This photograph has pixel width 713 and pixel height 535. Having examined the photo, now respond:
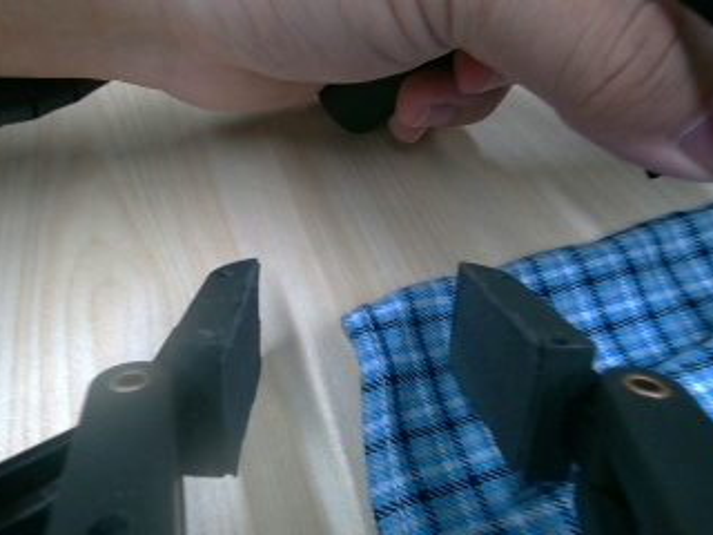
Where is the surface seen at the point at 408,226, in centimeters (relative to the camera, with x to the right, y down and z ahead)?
(1.3, -1.1, 12.9)

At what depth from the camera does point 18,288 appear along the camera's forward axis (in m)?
0.114

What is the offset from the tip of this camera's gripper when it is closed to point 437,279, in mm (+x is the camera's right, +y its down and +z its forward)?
(21, -4, 6)

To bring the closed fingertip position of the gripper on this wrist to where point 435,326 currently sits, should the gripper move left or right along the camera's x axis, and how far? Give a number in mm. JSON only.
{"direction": "right", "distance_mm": 19}

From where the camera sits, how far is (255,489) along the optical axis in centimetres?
9.4

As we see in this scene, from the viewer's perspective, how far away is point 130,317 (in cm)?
11.1

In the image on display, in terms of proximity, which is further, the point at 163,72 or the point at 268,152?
the point at 268,152

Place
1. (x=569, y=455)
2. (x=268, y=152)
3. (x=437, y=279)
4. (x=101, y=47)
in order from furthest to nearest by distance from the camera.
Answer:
(x=268, y=152), (x=437, y=279), (x=101, y=47), (x=569, y=455)

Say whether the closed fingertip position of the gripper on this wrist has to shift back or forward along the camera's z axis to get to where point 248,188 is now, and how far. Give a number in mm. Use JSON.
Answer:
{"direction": "forward", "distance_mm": 21}

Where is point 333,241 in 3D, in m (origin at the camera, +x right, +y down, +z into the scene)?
(-0.006, -0.007, 0.125)

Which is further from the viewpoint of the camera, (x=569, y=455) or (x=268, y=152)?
(x=268, y=152)

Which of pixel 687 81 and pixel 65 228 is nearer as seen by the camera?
pixel 687 81

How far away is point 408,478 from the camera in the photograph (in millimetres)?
93

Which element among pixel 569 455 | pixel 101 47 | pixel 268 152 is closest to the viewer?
pixel 569 455

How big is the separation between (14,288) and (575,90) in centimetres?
12.9

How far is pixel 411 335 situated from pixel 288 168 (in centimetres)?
6.2

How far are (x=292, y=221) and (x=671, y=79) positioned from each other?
84mm

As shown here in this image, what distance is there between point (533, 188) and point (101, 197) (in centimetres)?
12.0

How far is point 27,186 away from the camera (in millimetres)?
131

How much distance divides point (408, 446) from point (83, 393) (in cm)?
7.1

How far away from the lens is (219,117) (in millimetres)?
149

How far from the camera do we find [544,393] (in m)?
0.068

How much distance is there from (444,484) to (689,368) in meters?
0.055

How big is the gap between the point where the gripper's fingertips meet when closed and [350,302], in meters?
0.004

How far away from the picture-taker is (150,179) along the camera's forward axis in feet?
0.440

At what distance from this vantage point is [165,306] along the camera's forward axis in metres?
0.113

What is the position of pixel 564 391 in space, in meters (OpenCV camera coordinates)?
(0.028, 0.017, 0.069)
